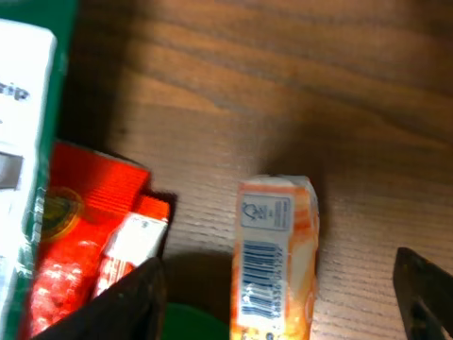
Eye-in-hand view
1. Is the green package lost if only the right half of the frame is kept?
Yes
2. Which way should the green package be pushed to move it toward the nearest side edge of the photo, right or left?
Left
